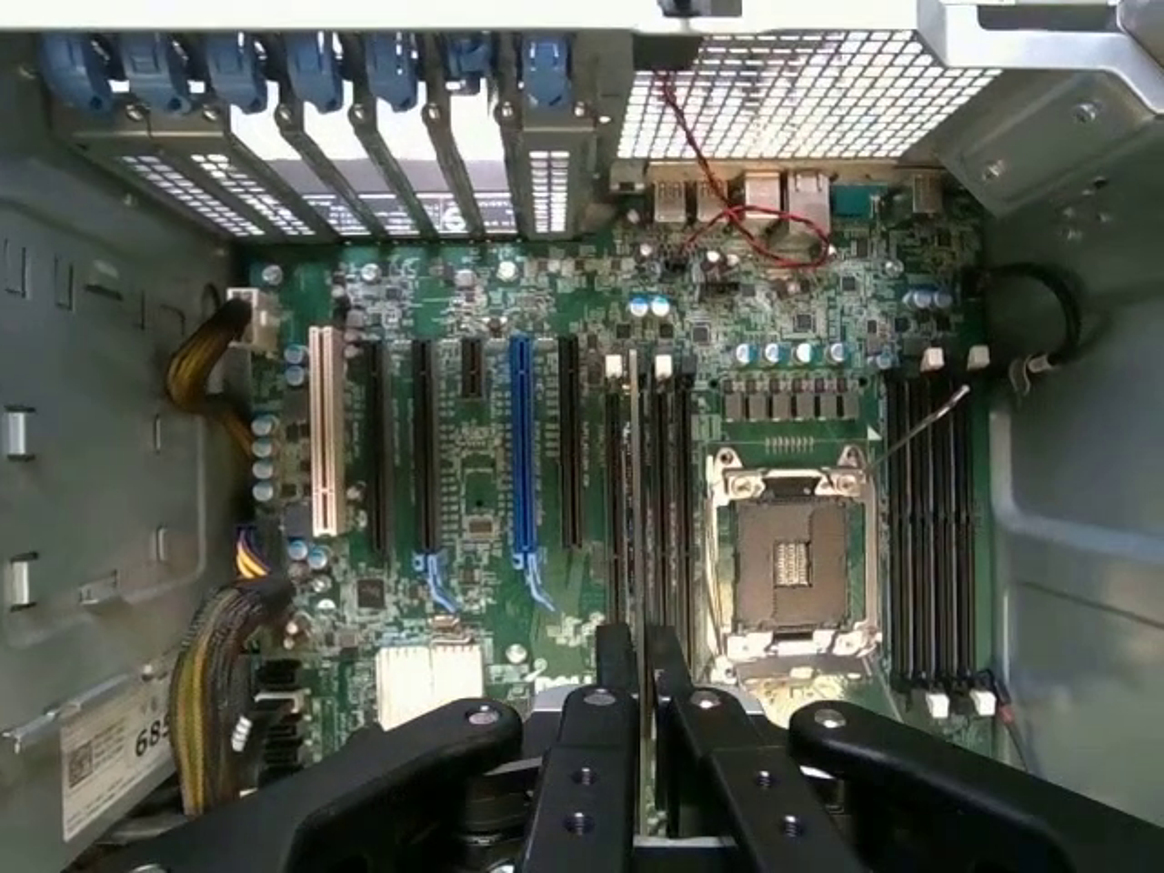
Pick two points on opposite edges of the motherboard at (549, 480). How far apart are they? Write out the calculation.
Actual size ≈ 31.9 cm
Endpoints: (254, 490), (987, 467)
Size in pixels = √((987 − 254)² + (490 − 467)²) = 733 px
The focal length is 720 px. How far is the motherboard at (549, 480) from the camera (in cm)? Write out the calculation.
Distance = focal length × actual size ÷ size in pixels = 720 × 31.9 ÷ 733 = 31.3 cm
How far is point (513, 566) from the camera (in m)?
0.296
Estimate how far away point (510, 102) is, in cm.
19.9
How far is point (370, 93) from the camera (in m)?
0.196
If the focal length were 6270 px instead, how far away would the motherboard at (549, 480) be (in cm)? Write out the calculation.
Distance = focal length × actual size ÷ size in pixels = 6270 × 31.9 ÷ 733 = 272.9 cm
